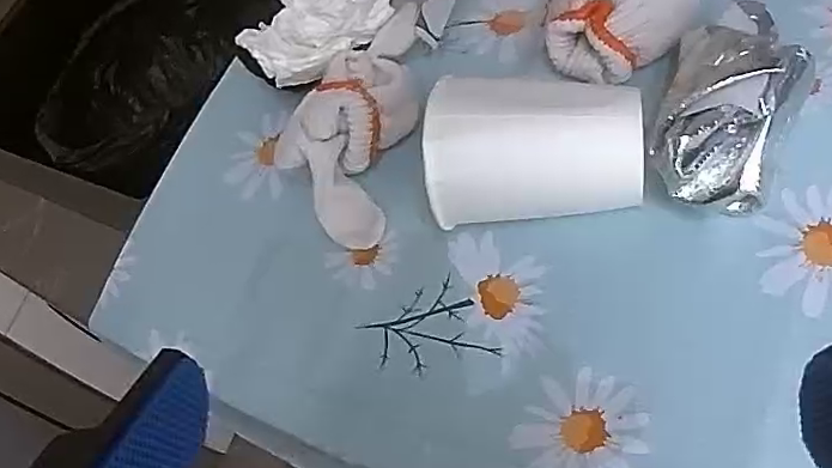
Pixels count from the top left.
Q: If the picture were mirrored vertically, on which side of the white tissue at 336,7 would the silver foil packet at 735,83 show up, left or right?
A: right
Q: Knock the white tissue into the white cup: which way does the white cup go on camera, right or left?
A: right
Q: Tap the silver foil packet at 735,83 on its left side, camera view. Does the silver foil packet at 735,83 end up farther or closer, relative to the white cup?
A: farther
